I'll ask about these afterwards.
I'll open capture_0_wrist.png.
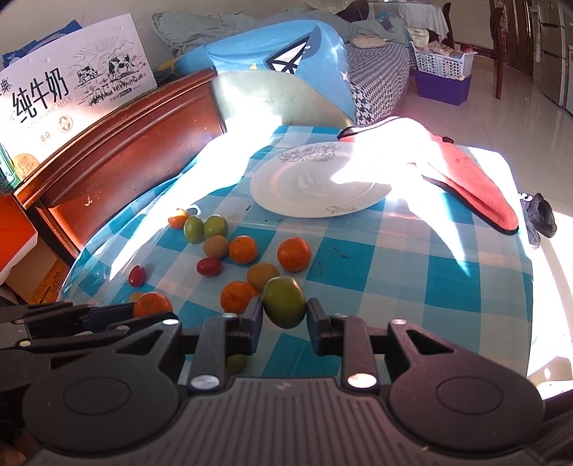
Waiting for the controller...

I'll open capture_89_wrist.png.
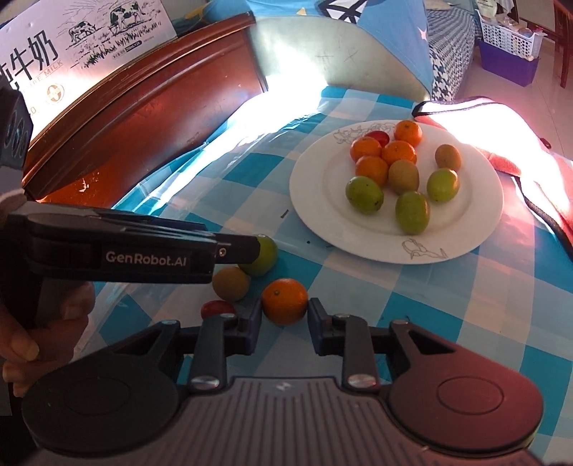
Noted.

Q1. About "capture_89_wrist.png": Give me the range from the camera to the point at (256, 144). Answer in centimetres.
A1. ~34.6cm

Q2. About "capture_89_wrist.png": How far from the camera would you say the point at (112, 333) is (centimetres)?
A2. ~21.8cm

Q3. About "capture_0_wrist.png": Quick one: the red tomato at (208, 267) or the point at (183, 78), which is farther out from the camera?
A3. the point at (183, 78)

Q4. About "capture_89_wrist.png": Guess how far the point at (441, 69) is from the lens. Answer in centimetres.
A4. ~33.2cm

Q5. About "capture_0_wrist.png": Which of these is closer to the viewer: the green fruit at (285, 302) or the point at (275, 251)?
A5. the green fruit at (285, 302)

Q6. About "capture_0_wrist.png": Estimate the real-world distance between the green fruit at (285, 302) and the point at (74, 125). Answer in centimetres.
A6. ~46.9cm

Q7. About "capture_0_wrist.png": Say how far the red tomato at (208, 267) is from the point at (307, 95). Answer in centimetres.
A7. ~40.2cm

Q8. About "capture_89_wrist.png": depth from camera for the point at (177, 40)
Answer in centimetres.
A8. ~28.2cm

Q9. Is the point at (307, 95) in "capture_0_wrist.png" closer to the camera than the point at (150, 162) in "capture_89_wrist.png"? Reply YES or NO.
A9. NO

